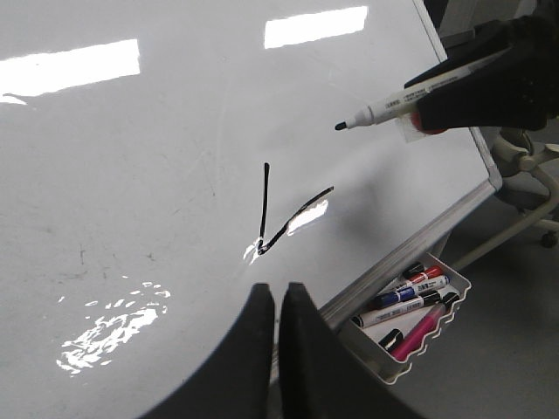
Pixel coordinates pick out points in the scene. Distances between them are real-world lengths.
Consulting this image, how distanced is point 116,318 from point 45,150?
9.5cm

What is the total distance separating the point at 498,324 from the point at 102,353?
1484 millimetres

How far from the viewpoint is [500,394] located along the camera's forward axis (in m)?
1.222

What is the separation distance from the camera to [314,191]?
1.075 feet

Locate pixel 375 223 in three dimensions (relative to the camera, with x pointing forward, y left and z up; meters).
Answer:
(0.360, -0.079, -0.027)

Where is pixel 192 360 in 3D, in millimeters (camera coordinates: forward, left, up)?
(249, 50, -97)

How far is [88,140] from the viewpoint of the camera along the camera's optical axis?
0.237m

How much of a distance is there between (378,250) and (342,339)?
0.550ft

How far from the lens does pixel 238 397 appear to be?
6.5 centimetres

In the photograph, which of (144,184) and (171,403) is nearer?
(171,403)

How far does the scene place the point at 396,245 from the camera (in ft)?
1.215

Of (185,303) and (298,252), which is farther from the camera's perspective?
(298,252)

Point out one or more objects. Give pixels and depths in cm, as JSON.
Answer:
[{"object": "small white tray", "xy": [435, 333], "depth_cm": 49.3}]

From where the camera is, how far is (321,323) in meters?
0.091

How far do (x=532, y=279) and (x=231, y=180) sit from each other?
1693 mm

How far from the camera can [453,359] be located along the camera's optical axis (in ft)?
4.203

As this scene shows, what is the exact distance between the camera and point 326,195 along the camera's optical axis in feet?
1.093

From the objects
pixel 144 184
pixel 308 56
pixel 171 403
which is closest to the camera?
pixel 171 403
